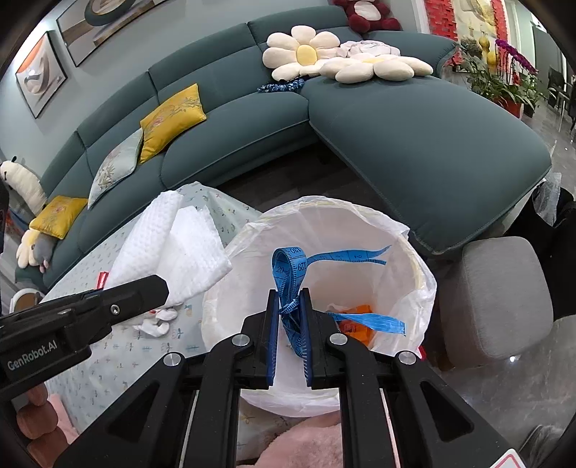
Q1. Estimate depth: the tape measure near 288,273.
A1. approximately 11.8 cm

Q2. How much more remote from the camera is the lined bin near 413,259 than the surface at 107,320?
A2. approximately 13.9 cm

Q3. The surface at 418,80 is how far from the camera?
A3. approximately 58.9 cm

Q4. Give me the direct distance from the surface at 366,81 to the tape measure near 288,273.
A4. approximately 88.5 cm

Q5. How far is the surface at 418,80 to the lined bin near 413,259?
A5. approximately 84.1 cm

Q6. Not the pixel distance, the real one: how far is the surface at 438,115 from the surface at 107,320?
A6. approximately 73.8 cm

